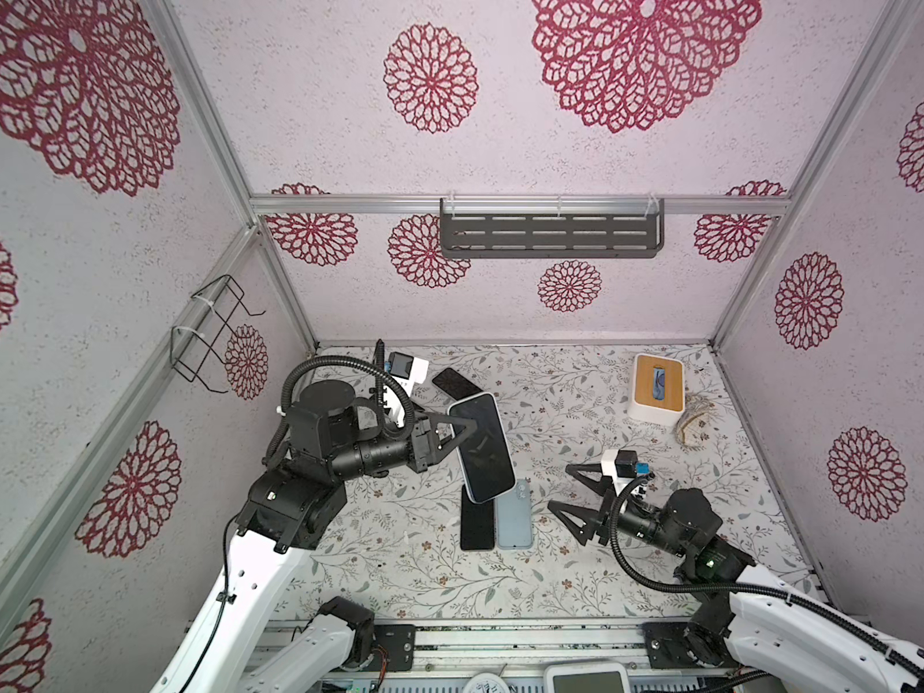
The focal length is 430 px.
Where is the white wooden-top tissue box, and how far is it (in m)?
(659, 382), 1.105 m
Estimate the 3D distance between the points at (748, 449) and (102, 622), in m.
1.25
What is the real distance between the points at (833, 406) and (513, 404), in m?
0.68
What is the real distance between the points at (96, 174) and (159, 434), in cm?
39.5
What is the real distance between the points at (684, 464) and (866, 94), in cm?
77.7
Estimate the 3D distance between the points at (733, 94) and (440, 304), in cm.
77.4
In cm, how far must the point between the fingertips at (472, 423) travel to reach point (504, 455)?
7.3
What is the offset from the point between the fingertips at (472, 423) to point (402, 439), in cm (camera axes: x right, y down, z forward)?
-8.1, 1.4, -6.8
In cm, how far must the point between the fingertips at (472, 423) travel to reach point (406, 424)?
11.0
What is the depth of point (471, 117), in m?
0.83
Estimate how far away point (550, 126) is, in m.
0.84
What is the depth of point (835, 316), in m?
0.86
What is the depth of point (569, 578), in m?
0.84
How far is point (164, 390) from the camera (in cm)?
68.4
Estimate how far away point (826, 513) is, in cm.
89.2
